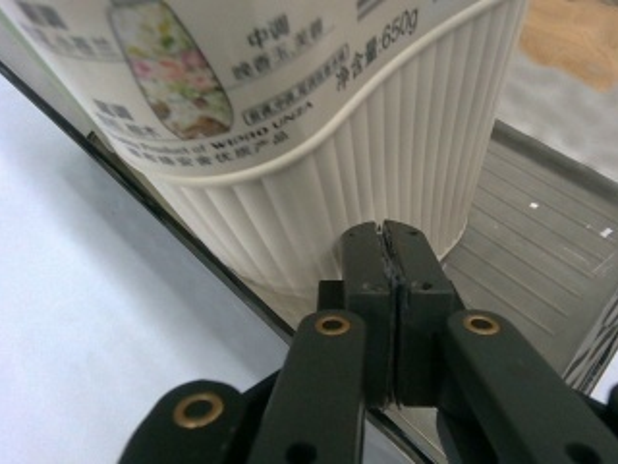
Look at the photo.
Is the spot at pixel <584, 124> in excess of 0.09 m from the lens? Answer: Yes.
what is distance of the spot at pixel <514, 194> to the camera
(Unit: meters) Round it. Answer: 0.19 m.
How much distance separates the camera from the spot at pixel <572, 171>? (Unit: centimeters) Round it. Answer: 18 cm, roughly.
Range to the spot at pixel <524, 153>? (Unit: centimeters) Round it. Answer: It's roughly 19 cm from the lens.
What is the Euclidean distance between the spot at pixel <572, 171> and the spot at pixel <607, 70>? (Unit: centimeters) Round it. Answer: Looks like 5 cm.
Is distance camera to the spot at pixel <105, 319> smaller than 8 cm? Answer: No.
